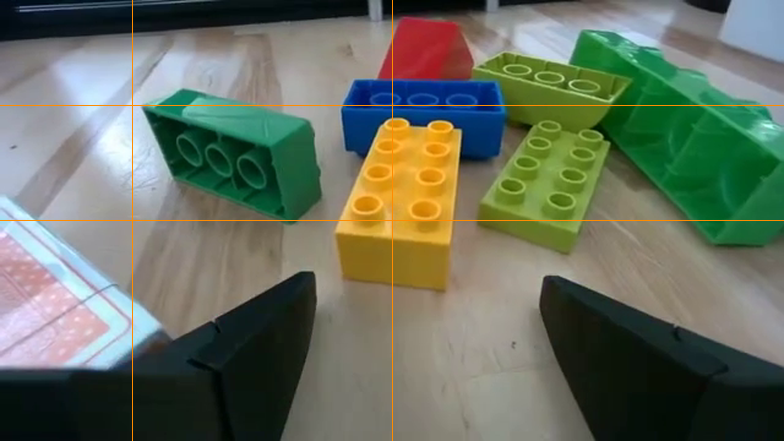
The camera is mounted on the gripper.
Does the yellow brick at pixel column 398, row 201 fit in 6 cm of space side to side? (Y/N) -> Y
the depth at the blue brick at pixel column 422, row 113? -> 14.9 cm
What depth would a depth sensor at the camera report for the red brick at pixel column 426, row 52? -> 19.0 cm
